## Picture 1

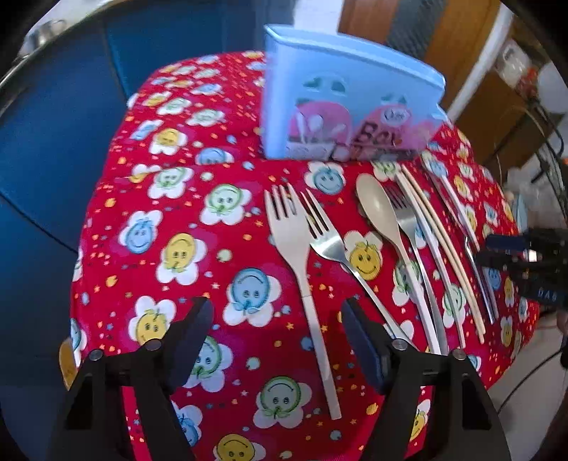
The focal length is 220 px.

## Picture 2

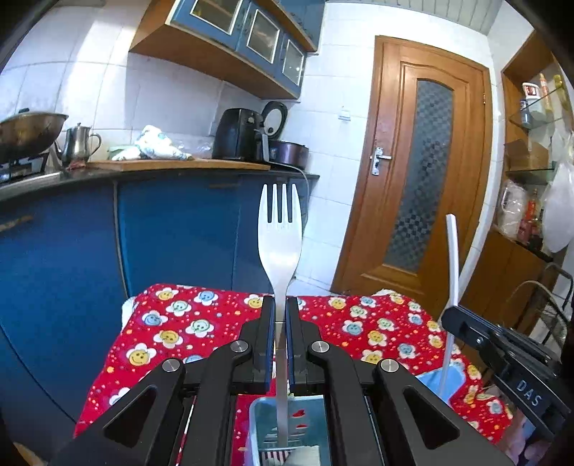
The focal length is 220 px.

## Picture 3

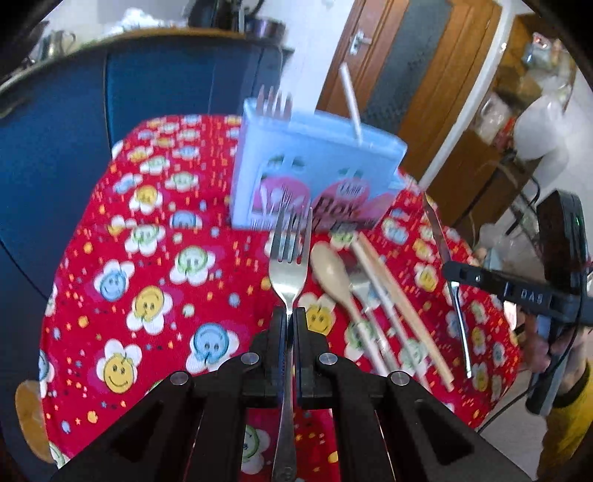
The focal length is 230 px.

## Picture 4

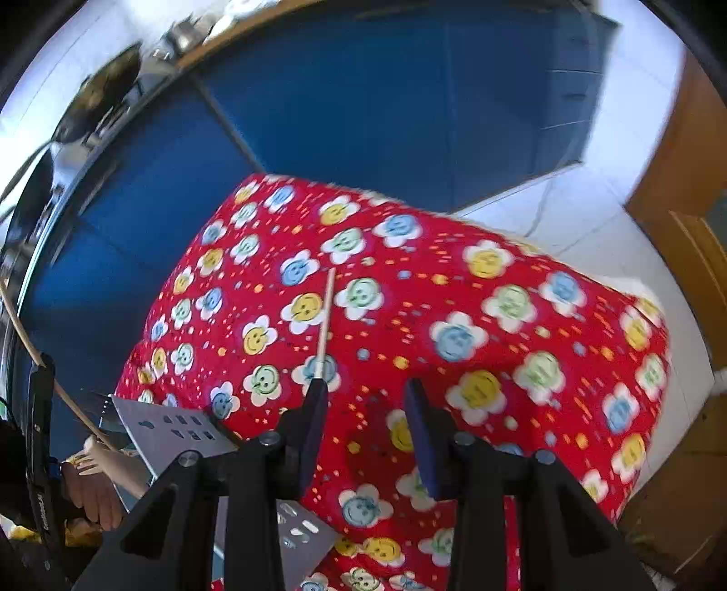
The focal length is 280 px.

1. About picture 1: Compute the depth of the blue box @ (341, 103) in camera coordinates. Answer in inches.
5.2 inches
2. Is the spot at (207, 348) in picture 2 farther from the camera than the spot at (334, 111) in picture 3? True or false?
false
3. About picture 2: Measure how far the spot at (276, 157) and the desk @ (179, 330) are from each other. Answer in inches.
45.6 inches
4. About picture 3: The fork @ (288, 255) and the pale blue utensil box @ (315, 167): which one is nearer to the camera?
the fork
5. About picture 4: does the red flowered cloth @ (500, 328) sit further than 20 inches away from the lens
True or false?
false
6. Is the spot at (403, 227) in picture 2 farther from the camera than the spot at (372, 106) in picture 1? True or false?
true
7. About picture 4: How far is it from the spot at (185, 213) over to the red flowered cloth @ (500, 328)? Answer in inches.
24.8 inches
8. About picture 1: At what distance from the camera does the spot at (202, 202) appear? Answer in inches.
6.4 inches
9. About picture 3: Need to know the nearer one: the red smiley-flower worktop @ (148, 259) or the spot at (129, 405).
the spot at (129, 405)
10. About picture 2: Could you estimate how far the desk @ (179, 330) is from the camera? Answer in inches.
11.0 inches
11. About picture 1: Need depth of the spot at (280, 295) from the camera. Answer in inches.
5.5 inches
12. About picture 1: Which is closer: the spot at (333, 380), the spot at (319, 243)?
the spot at (333, 380)
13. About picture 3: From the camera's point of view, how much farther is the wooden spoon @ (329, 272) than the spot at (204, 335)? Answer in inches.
2.0 inches
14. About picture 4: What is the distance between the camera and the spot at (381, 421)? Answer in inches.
7.8 inches
